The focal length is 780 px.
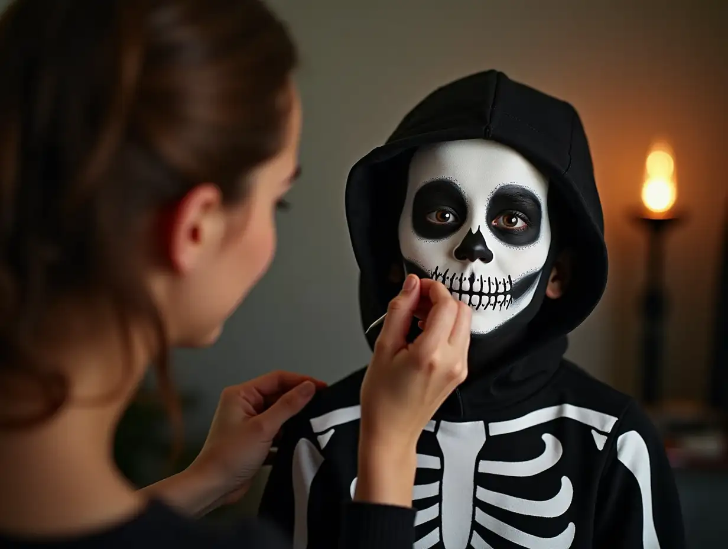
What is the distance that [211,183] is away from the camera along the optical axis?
54 centimetres

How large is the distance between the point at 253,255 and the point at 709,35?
1905 mm

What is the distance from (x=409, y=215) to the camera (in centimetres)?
98

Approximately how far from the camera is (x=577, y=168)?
946mm

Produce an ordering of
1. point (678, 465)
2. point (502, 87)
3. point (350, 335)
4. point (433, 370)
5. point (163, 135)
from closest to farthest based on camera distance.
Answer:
point (163, 135), point (433, 370), point (502, 87), point (678, 465), point (350, 335)

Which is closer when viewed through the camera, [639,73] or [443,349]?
[443,349]

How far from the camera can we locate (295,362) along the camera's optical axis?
230 centimetres

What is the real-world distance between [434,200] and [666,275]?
1438 millimetres

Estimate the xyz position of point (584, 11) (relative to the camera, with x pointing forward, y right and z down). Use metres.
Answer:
(2.09, 0.59, -0.71)

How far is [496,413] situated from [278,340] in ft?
4.55

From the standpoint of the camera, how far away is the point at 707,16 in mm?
2088

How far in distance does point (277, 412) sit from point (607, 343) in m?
1.48

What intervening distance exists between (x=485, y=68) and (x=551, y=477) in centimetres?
141

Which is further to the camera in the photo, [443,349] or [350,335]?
[350,335]

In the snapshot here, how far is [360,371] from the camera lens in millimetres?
1054

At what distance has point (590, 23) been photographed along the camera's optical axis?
6.87 ft

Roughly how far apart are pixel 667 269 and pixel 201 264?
6.13 ft

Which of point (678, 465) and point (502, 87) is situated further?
point (678, 465)

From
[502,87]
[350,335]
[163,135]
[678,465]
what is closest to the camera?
[163,135]

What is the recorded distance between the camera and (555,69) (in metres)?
2.11

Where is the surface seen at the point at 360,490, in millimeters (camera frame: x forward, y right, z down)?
(692, -3, 192)

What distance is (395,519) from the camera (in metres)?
0.66

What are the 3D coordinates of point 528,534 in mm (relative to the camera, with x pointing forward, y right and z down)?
(915, 194, 306)
